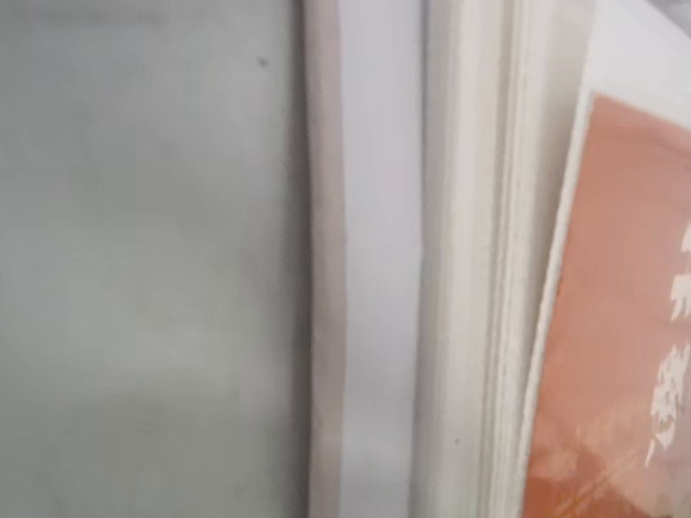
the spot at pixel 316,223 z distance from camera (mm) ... 82
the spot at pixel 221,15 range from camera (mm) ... 72
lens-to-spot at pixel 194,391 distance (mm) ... 72
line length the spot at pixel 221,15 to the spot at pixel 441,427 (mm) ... 53
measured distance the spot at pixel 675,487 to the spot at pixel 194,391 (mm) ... 165
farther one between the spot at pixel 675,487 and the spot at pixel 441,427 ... spot at pixel 675,487
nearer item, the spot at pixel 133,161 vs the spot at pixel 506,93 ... spot at pixel 133,161
